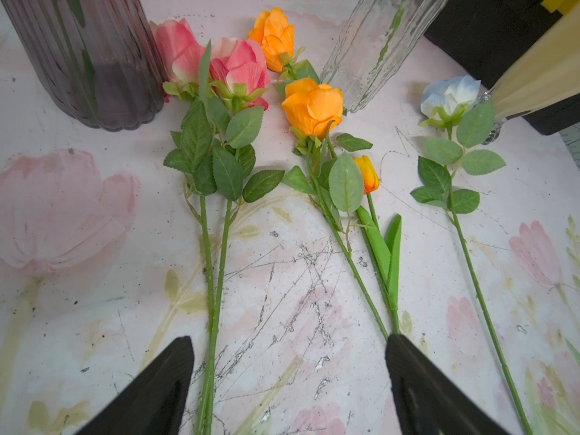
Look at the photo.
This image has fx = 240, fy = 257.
Which is at a greater distance from the camera, point 393,369 or the pale-blue rose seen at 448,96? -> The pale-blue rose seen at 448,96.
What distance is point 273,278 from the camera at (centimetres)? -> 25.4 centimetres.
Depth reading at point 393,376 (centimetres)? -> 9.4 centimetres.
Find the depth of point 181,261. [centimetres] -> 23.2 centimetres.
which is deeper point 444,96 or point 320,201 -> Point 444,96.
